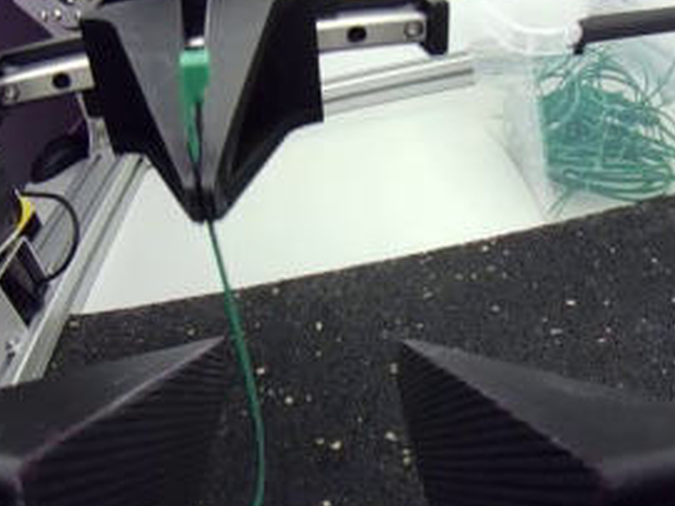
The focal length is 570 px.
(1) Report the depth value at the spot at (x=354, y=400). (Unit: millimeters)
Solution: 342 millimeters
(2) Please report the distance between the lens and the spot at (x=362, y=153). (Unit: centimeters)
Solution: 63 centimeters
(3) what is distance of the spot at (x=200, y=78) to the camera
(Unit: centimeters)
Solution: 10 centimeters
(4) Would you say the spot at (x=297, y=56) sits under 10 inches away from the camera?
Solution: yes
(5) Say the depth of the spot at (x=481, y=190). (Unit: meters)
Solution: 0.52 meters
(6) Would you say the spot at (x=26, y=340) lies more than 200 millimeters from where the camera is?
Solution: yes
